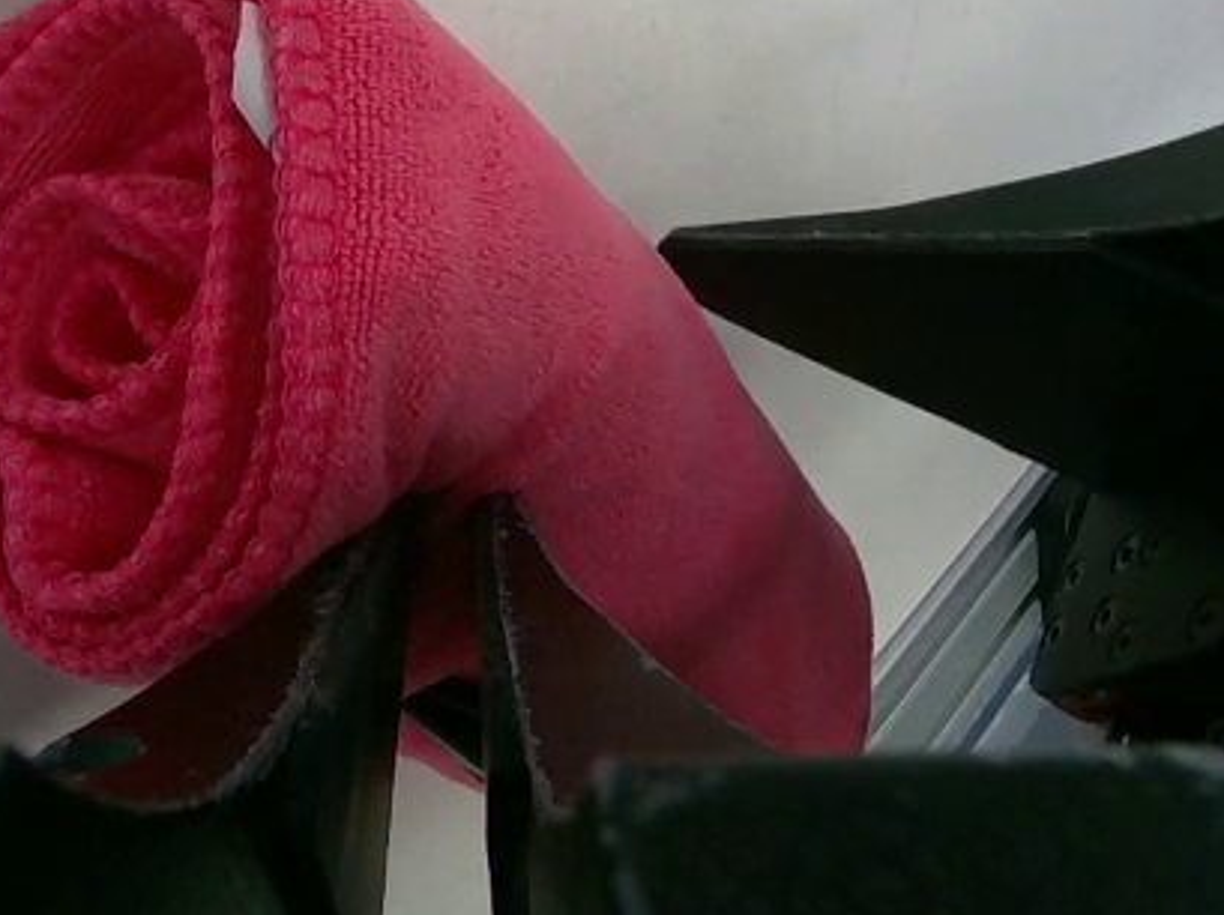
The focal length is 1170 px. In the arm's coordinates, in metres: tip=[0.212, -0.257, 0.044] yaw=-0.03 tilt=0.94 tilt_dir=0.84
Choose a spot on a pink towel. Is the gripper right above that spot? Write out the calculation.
Pink towel: at (172, 354)
Going straight down, the gripper lands at: (277, 438)
Gap right in the image ≈ -0.038 m
Gap up in the image ≈ 0.025 m
Image right, in the arm's axes = (cos(yaw), sin(yaw)) = (cos(-0.03), sin(-0.03)) = (1.000, -0.030)
Image up, in the arm's axes = (-sin(yaw), cos(yaw)) = (0.030, 1.000)
Move = gap right × image right + gap up × image up = -0.038 × (1.000, -0.030) + 0.025 × (0.030, 1.000) = (-0.037, 0.026) m
Goal = tip + move = (0.212, -0.257) + (-0.037, 0.026) = (0.175, -0.231) m
Length of the move = √((-0.037)² + 0.026²) = 0.045 m
Lined up (within 0.02 m)? 0.045 ≥ 0.02, so no
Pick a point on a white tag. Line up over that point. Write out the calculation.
White tag: at (252, 91)
Going straight down, the gripper lands at: (277, 438)
Gap right in the image ≈ -0.031 m
Gap up in the image ≈ 0.050 m
Image right, in the arm's axes = (cos(yaw), sin(yaw)) = (cos(-0.03), sin(-0.03)) = (1.000, -0.030)
Image up, in the arm's axes = (-sin(yaw), cos(yaw)) = (0.030, 1.000)
Move = gap right × image right + gap up × image up = -0.031 × (1.000, -0.030) + 0.050 × (0.030, 1.000) = (-0.029, 0.051) m
Goal = tip + move = (0.212, -0.257) + (-0.029, 0.051) = (0.183, -0.206) m
Length of the move = √((-0.029)² + 0.051²) = 0.059 m
Already lined up (within 0.02 m)? 0.059 ≥ 0.02, so no
